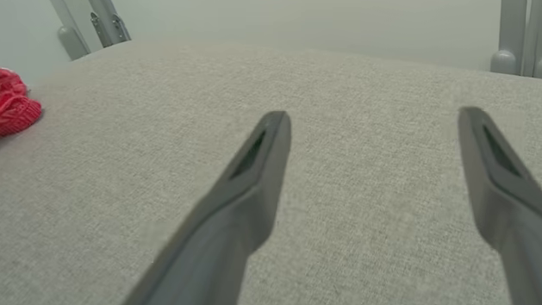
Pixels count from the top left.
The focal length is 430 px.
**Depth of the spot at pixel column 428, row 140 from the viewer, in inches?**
11.5 in

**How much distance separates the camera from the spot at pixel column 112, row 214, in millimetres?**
318 mm

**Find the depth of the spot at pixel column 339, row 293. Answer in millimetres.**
223 mm

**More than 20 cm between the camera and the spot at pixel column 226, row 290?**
Nope

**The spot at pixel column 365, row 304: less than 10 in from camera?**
Yep

